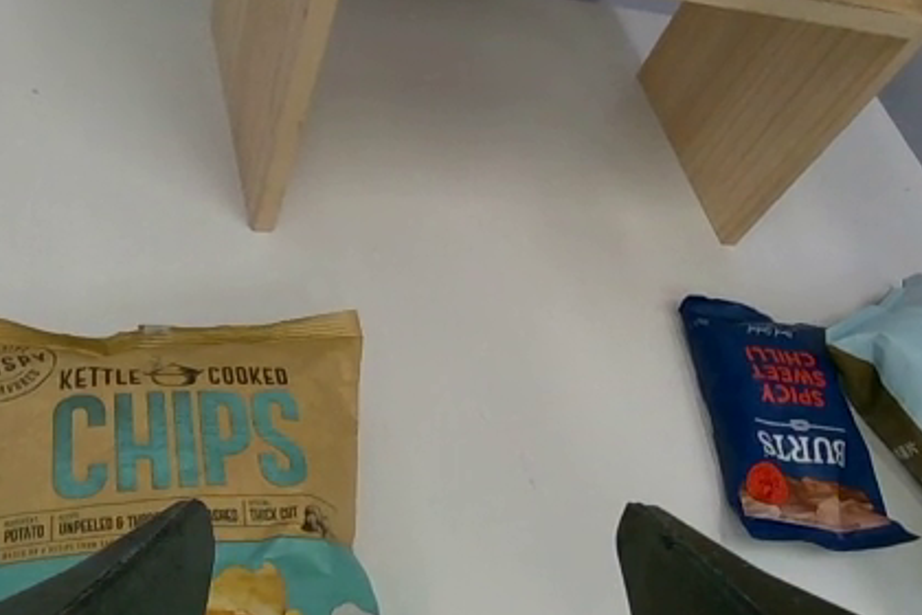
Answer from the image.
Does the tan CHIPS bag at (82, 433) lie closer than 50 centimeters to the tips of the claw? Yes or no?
yes
